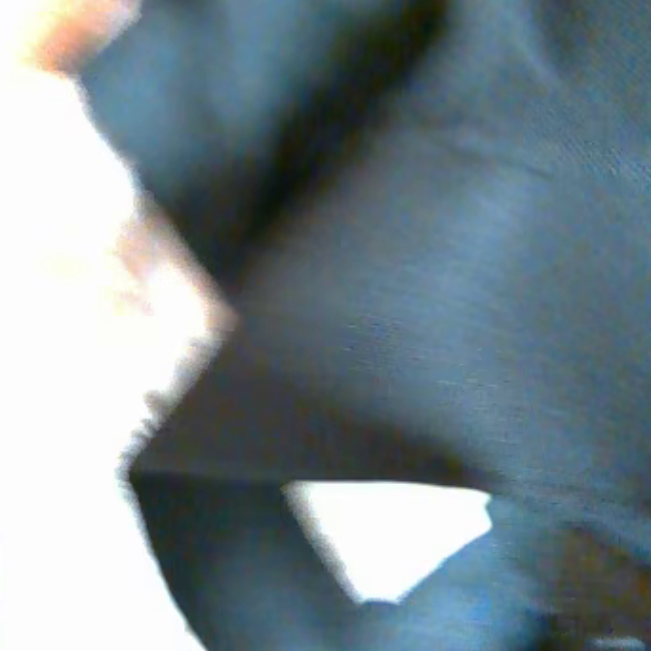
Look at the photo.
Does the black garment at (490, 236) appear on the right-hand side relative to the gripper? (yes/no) yes
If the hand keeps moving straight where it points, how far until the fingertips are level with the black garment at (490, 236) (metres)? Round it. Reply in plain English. Moving straight along its axis, the tool tip reaches the level of the black garment at (490, 236) after 0.04 m.
